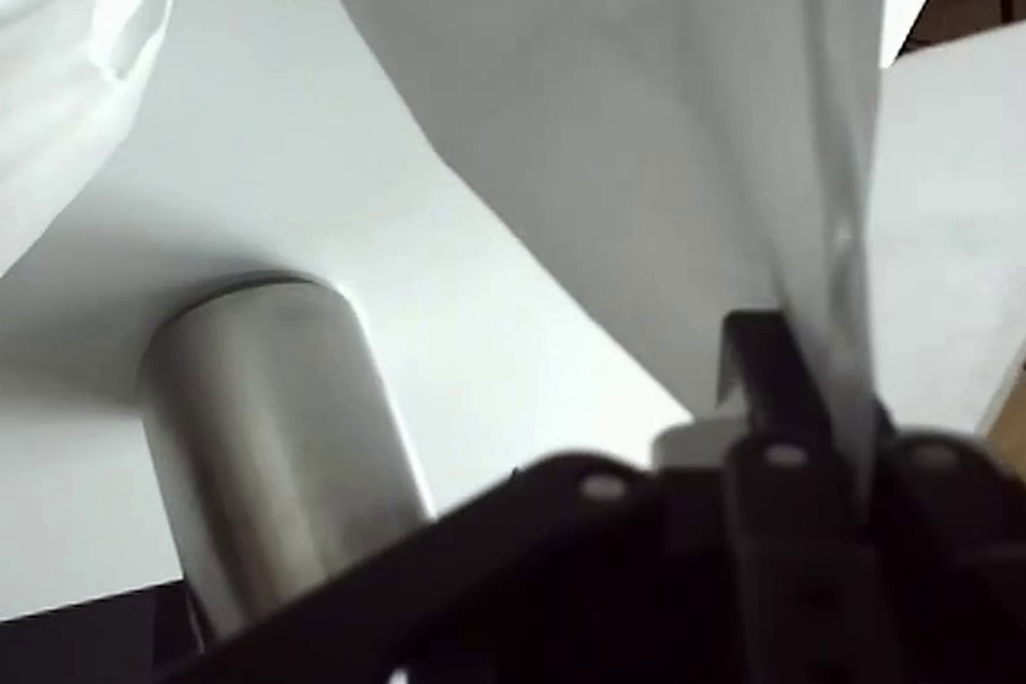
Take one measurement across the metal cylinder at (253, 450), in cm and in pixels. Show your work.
Physical span ≈ 8.7 cm
Edges: (160, 485), (390, 400)
Apparent span = √((390 − 160)² + (485 − 400)²) = 245 px
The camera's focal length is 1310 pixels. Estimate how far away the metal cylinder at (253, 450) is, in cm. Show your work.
Depth = focal length × physical span / apparent span = 1310 × 8.7 / 245 = 46.5 cm
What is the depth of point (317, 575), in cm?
43.0
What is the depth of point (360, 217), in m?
0.493
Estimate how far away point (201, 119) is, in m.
0.427
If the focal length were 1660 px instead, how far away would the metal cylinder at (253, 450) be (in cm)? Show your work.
Depth = focal length × physical span / apparent span = 1660 × 8.7 / 245 = 58.9 cm
